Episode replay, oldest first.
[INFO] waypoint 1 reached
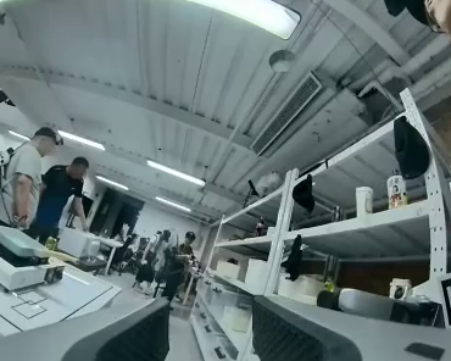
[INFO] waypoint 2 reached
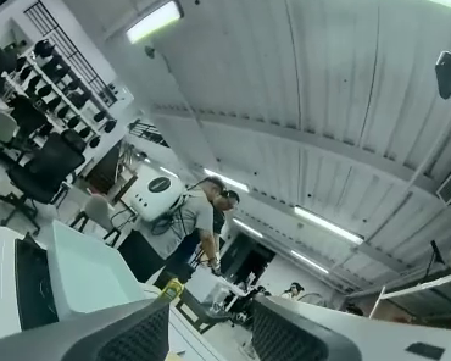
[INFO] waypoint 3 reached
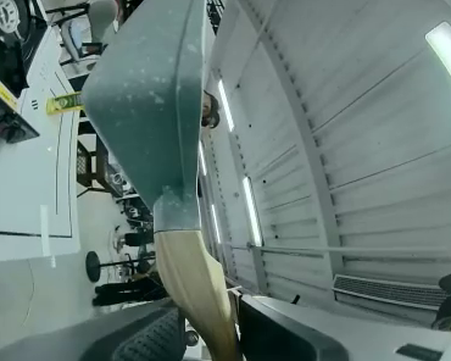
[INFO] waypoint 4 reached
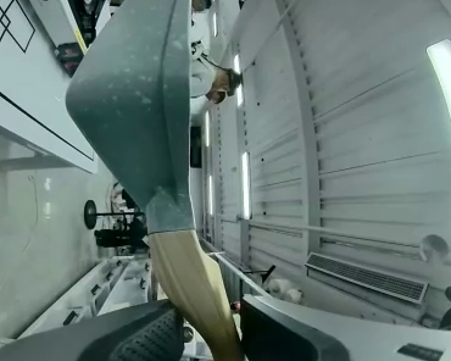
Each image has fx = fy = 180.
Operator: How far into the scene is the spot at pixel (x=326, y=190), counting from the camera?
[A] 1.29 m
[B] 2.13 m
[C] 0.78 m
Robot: B
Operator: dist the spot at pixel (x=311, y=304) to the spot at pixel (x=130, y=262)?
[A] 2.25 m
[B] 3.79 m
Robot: A
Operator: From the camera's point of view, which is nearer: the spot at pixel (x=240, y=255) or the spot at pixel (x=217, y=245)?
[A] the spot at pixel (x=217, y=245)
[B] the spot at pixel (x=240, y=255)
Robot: B
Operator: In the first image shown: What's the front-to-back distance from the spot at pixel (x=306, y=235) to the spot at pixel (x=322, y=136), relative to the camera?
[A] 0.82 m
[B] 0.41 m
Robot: A
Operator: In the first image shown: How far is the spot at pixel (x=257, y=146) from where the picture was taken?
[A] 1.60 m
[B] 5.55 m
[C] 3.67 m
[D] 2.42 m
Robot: D
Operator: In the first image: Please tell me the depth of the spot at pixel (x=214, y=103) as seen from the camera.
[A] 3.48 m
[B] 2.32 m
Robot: B
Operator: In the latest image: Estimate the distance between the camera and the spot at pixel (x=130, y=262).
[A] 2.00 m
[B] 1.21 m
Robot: A
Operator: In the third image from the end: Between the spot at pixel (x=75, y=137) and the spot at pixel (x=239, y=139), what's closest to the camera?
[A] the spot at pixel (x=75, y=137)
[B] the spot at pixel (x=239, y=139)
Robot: A
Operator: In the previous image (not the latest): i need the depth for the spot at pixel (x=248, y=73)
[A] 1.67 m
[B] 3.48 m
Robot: B
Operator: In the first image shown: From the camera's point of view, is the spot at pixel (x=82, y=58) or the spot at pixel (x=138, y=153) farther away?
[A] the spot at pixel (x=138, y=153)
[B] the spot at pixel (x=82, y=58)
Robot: A
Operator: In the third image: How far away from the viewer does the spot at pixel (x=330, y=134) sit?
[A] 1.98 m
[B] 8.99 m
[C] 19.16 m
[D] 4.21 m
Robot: A
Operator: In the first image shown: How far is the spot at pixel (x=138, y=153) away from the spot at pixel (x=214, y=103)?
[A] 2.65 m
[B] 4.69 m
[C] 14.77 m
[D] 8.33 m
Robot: A
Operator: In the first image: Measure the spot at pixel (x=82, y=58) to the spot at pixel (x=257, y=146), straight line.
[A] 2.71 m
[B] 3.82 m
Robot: A
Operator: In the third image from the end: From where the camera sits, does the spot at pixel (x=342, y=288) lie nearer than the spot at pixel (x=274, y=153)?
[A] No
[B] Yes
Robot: A
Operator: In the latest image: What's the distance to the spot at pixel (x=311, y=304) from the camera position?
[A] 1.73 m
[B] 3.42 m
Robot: A
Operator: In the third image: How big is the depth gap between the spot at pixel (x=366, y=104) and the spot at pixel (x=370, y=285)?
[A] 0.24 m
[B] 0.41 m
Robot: A
